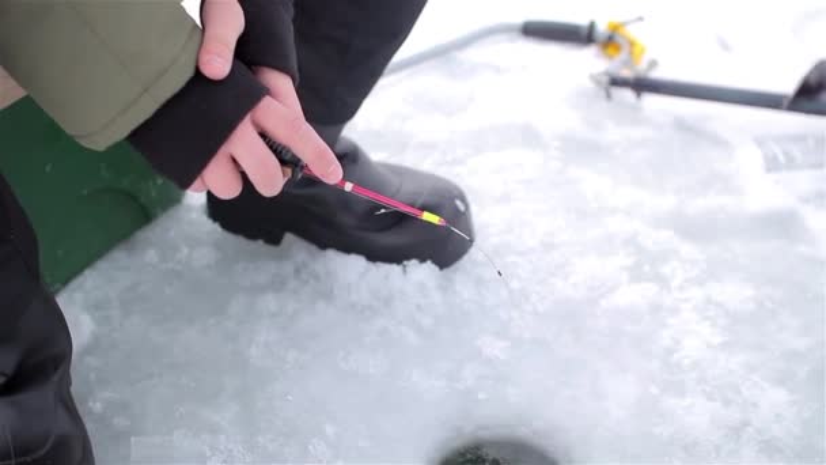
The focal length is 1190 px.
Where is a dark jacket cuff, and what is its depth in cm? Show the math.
Position in the image: (196, 123)
Edges: (150, 163), (253, 75)
Size in pixels = √((253 - 150)² + (163 - 75)²) = 135 px
Physical size ≈ 12.0 cm
Distance from the camera = focal length · physical size / size in pixels = 1190 · 12.0 / 135 = 105.8 cm
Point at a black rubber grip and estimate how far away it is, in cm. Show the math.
Position in the image: (560, 31)
Edges: (522, 27), (593, 34)
Size in pixels = √((593 - 522)² + (34 - 27)²) = 71 px
Physical size ≈ 11.2 cm
Distance from the camera = focal length · physical size / size in pixels = 1190 · 11.2 / 71 = 187.7 cm
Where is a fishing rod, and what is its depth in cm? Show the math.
Position in the image: (364, 192)
Edges: (261, 138), (503, 276)
Size in pixels = √((503 - 261)² + (276 - 138)²) = 279 px
Physical size ≈ 26.1 cm
Distance from the camera = focal length · physical size / size in pixels = 1190 · 26.1 / 279 = 111.3 cm
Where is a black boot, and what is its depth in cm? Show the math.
Position in the image: (355, 212)
Edges: (208, 207), (469, 218)
Size in pixels = √((469 - 208)² + (218 - 207)²) = 261 px
Physical size ≈ 30.7 cm
Distance from the camera = focal length · physical size / size in pixels = 1190 · 30.7 / 261 = 140.0 cm
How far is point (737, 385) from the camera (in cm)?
127.9
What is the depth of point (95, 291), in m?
1.399
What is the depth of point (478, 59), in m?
1.914
